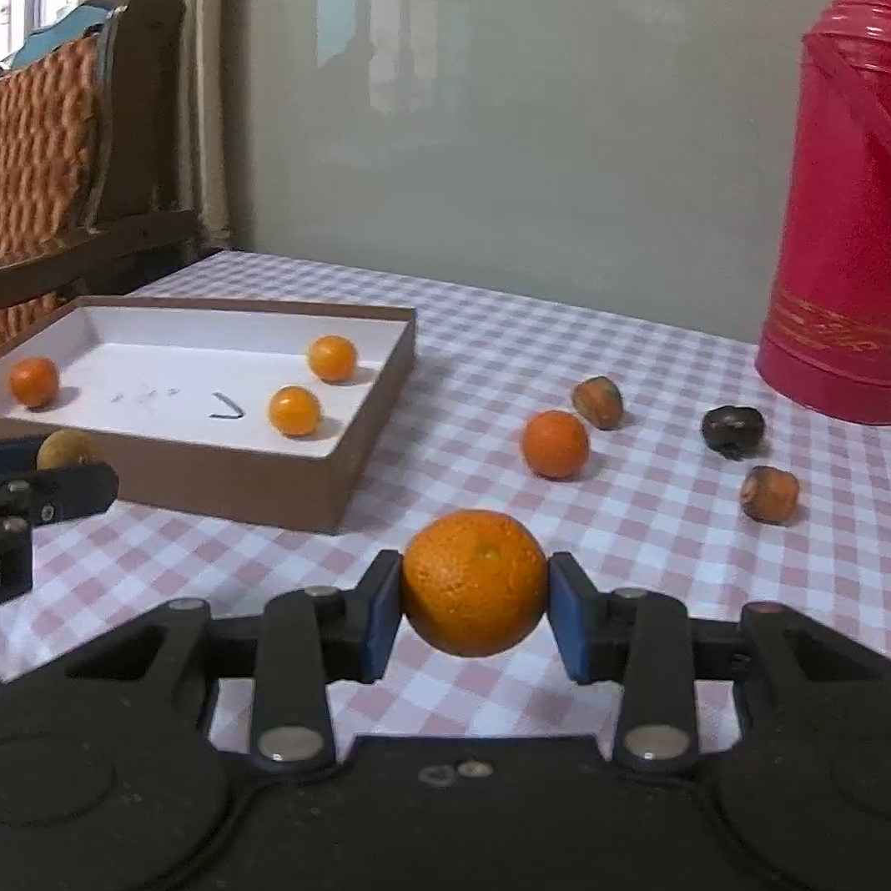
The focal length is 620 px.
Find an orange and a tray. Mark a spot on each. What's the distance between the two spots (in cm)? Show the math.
Orange: pixel (475, 573), depth ≈ 12.5 cm
Tray: pixel (146, 366), depth ≈ 45.4 cm
Difference in the image plane ≈ 28.0 cm
Depth difference = 45.4 − 12.5 = 32.9 cm
Straight-line distance = √(difference in the image plane² + depth difference²) = √(28.0² + 32.9²) = 43.2 cm
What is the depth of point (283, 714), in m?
0.062
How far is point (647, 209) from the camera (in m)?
0.571
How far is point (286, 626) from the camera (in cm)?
8.5
